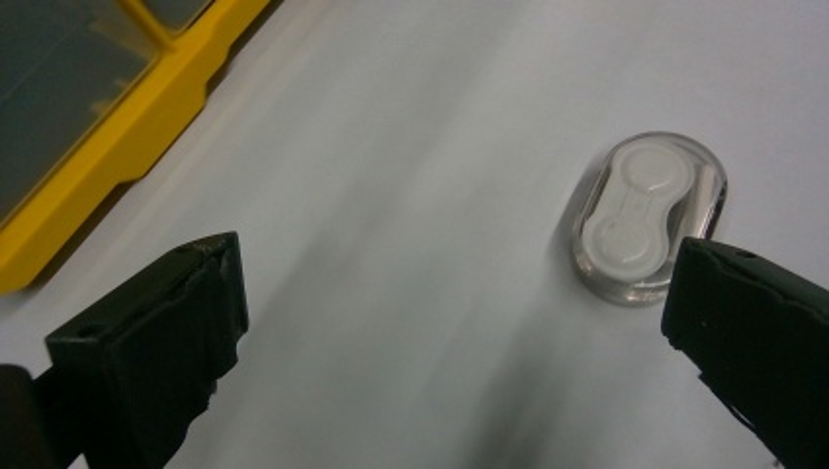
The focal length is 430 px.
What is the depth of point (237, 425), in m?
0.157
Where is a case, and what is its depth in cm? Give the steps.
Position in the image: (648, 215)
Endpoints: (589, 285), (698, 142)
Size in the image = √((698 − 589)² + (285 − 142)²) = 180 px
Real size ≈ 6.6 cm
Depth = focal length × real size / size in the image = 430 × 6.6 / 180 = 15.8 cm
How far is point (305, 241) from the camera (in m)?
0.183
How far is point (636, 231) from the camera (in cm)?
14.3
